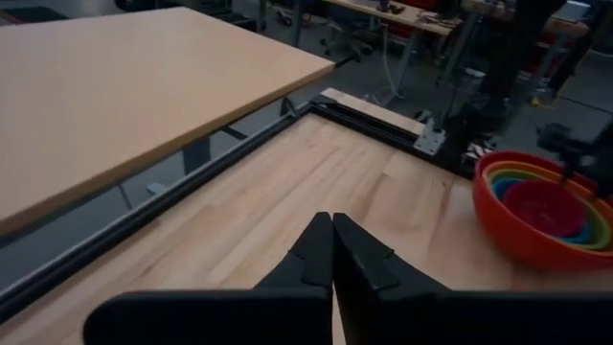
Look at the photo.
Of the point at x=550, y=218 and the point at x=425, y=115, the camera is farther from the point at x=425, y=115.
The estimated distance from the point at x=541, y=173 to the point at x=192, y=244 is 64.7 cm.
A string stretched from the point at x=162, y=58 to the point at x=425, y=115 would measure 239.8 cm.
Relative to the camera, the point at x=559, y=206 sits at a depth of 55.5 cm.
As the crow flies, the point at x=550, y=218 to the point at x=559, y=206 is 2.9 cm.
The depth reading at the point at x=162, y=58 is 85.1 cm.
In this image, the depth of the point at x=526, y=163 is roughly 60.3 cm.
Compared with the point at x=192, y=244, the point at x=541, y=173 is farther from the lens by 12.9 cm.
